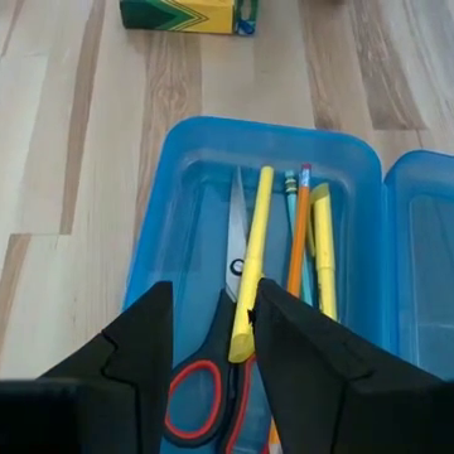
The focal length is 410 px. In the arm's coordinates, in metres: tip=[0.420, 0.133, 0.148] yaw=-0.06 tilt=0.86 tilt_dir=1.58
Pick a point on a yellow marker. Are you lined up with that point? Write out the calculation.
Yellow marker: pixel (241, 347)
Where the gripper would land, going straight down: (213, 377)
Error right in the image ~ 0.016 m
Error up in the image ~ 0.015 m
Image right, in the arm's axes = (cos(yaw), sin(yaw)) = (cos(-0.06), sin(-0.06)) = (0.998, -0.060)
Image up, in the arm's axes = (-sin(yaw), cos(yaw)) = (0.060, 0.998)
Move = error right * image right + error up * image up = 0.016 * (0.998, -0.060) + 0.015 * (0.060, 0.998) = (0.017, 0.014) m
Goal = tip + move = (0.420, 0.133) + (0.017, 0.014) = (0.437, 0.147) m
Length of the move = sqrt(0.017**2 + 0.014**2) = 0.022 m
Lined up (within 0.02 m)? 0.022 >= 0.02, so no
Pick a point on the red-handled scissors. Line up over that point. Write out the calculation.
Red-handled scissors: pixel (208, 361)
Where the gripper would land, going straight down: (213, 377)
Error right in the image ~ -0.003 m
Error up in the image ~ 0.009 m
Image right, in the arm's axes = (cos(yaw), sin(yaw)) = (cos(-0.06), sin(-0.06)) = (0.998, -0.060)
Image up, in the arm's axes = (-sin(yaw), cos(yaw)) = (0.060, 0.998)
Move = error right * image right + error up * image up = -0.003 * (0.998, -0.060) + 0.009 * (0.060, 0.998) = (-0.002, 0.009) m
Goal = tip + move = (0.420, 0.133) + (-0.002, 0.009) = (0.418, 0.142) m
Length of the move = sqrt((-0.002)**2 + 0.009**2) = 0.009 m
Lined up to begin with (within 0.02 m)? 0.009 < 0.02, so yes
